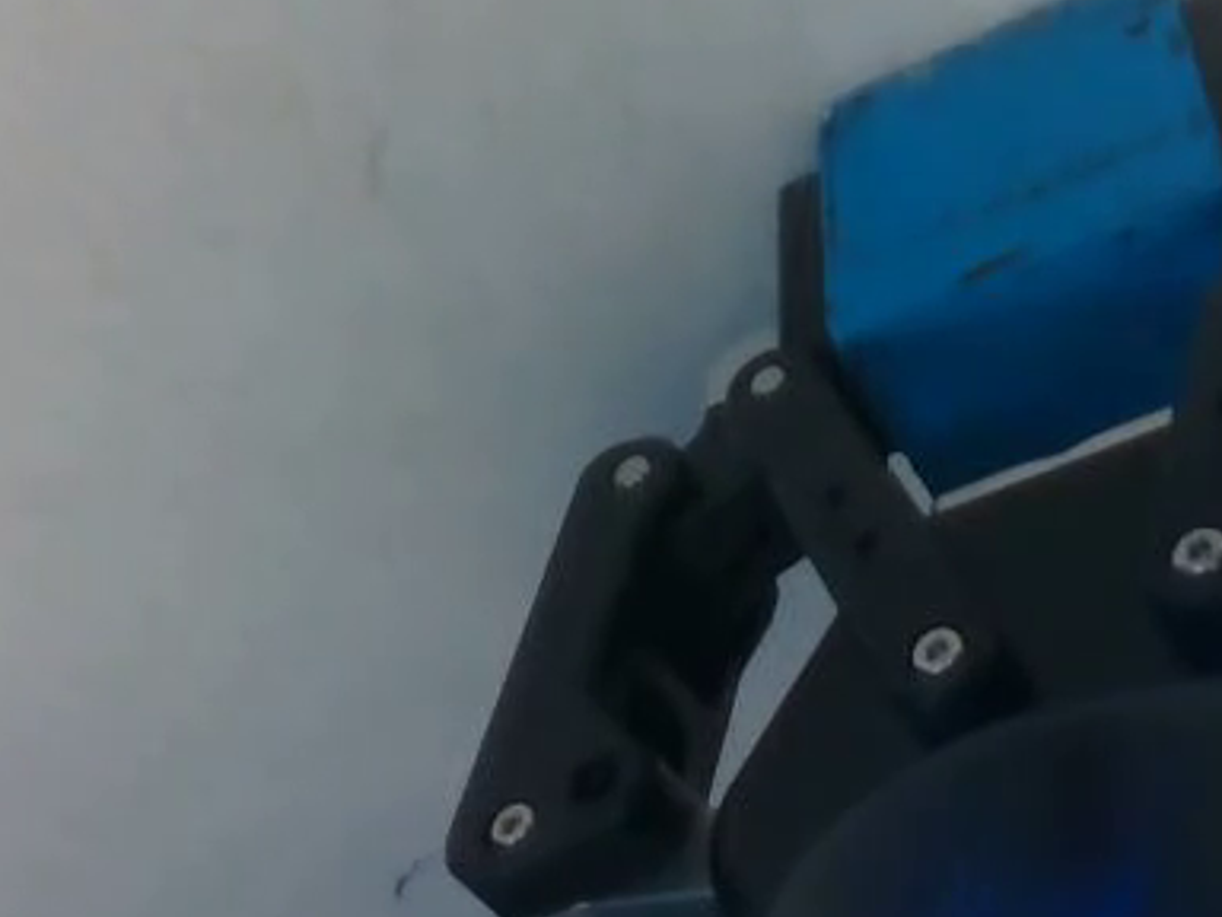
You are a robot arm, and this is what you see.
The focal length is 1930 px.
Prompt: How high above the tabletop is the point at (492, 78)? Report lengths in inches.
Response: Its height is 0.0 inches.

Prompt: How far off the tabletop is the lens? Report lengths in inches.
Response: The camera is at 8.9 inches.

